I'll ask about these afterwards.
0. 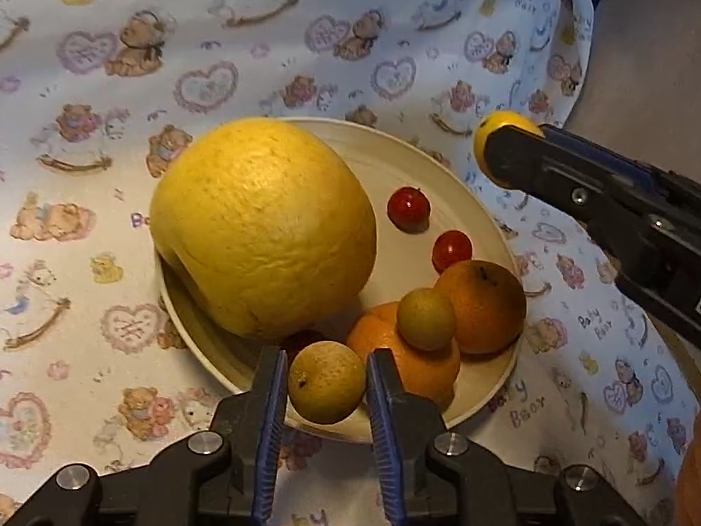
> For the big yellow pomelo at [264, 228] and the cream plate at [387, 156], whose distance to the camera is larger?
cream plate
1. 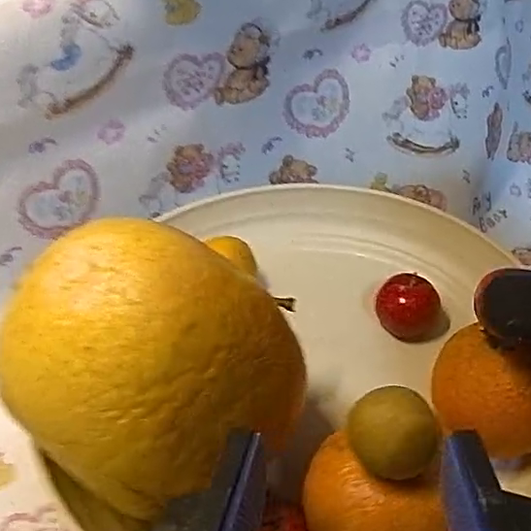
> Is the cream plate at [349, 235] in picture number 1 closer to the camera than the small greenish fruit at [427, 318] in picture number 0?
no
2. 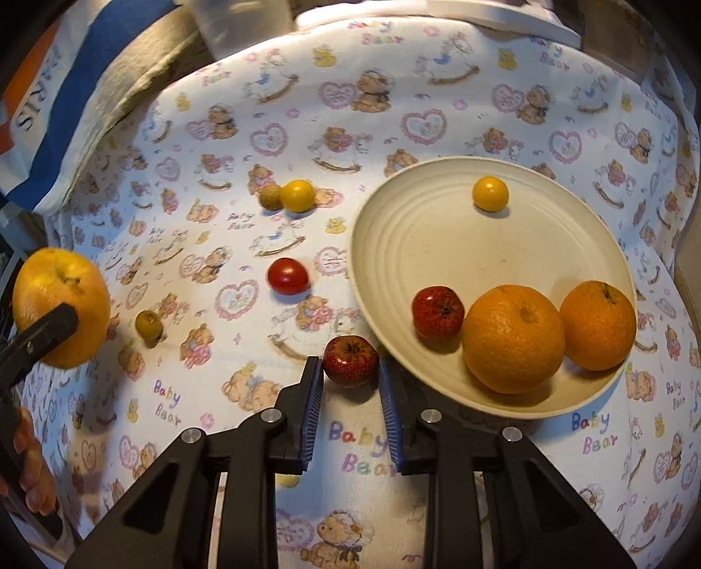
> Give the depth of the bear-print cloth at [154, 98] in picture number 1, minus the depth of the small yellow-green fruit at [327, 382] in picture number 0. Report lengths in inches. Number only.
4.5
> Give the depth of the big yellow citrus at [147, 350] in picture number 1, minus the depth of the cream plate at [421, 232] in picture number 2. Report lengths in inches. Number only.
-1.9
